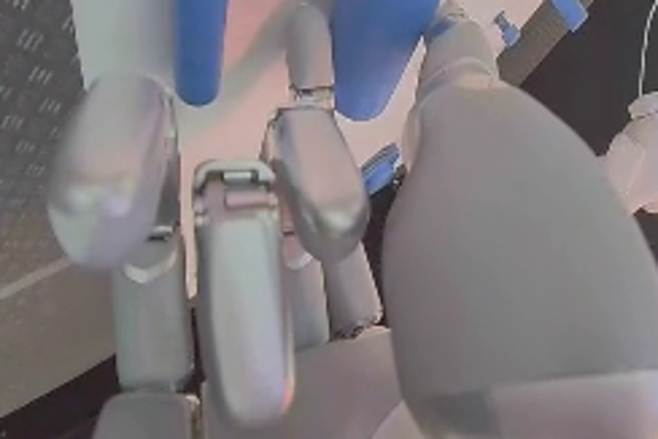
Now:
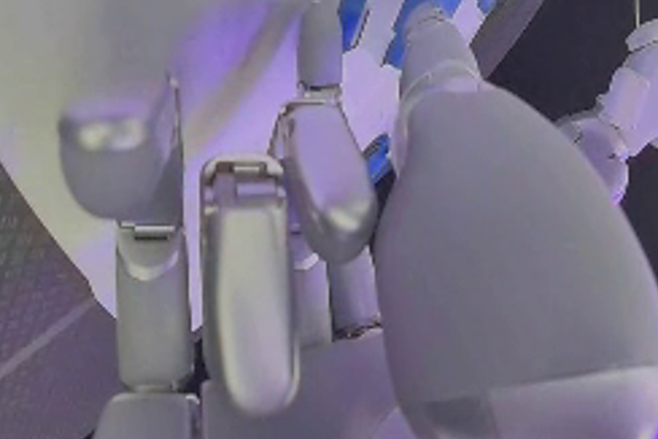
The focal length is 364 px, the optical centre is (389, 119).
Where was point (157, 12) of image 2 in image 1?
out of view
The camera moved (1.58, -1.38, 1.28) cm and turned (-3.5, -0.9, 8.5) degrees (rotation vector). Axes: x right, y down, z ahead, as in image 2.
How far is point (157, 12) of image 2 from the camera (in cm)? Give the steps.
Same point in image 1: out of view, so can't triangulate
Depth: about 8.3 cm
